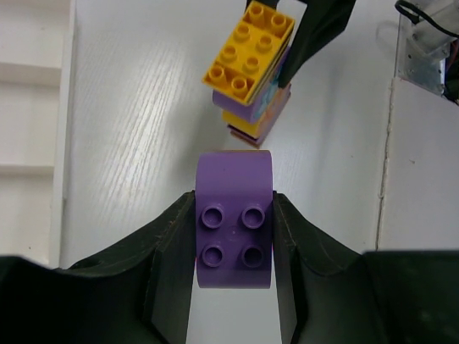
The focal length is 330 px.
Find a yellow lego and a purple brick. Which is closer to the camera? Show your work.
Yellow lego: at (252, 49), depth ≈ 20.6 cm
Purple brick: at (234, 180), depth ≈ 13.7 cm
Comparison: 13.7 < 20.6
Closer to the camera: purple brick
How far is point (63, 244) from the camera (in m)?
0.294
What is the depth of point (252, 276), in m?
0.138
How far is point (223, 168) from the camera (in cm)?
13.9
